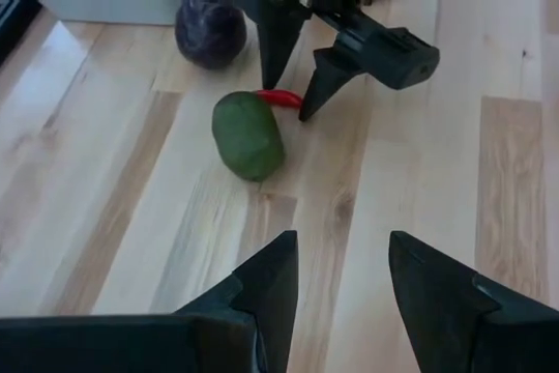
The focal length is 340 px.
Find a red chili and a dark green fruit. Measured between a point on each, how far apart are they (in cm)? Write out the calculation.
Red chili: pixel (278, 97), depth ~ 28.7 cm
Dark green fruit: pixel (245, 131), depth ~ 24.2 cm
Gap across the image ~ 4.1 cm
Depth gap = 28.7 - 24.2 = 4.5 cm
Straight-line distance = sqrt(gap across the image**2 + depth gap**2) = sqrt(4.1**2 + 4.5**2) = 6.1 cm
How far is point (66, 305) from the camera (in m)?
0.250
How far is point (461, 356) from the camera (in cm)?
6.4
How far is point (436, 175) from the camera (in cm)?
25.5
